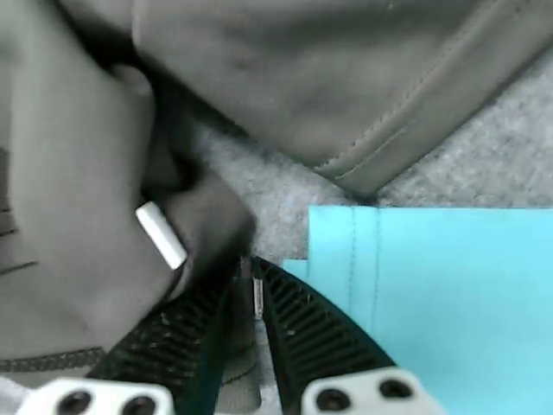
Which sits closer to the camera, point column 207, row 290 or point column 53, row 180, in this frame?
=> point column 53, row 180
